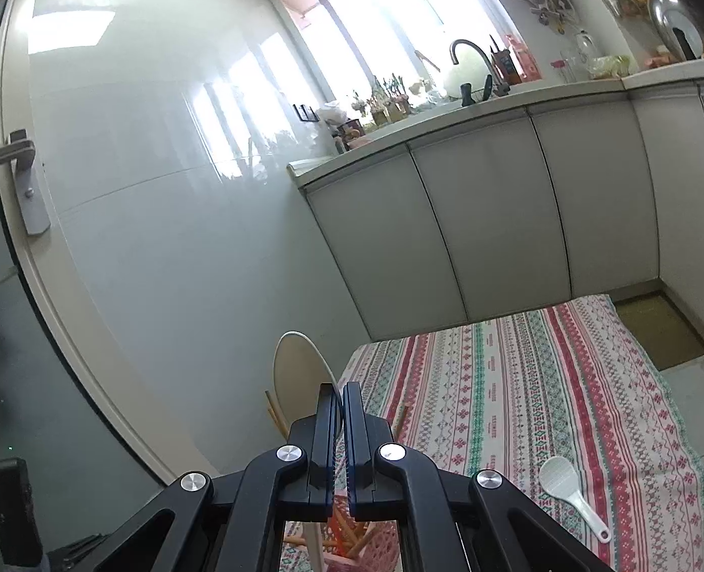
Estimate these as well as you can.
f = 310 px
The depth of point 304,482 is 72 mm.
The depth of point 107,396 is 290 mm.
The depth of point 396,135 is 883 mm.
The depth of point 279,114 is 1071 mm.
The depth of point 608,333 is 408 mm.
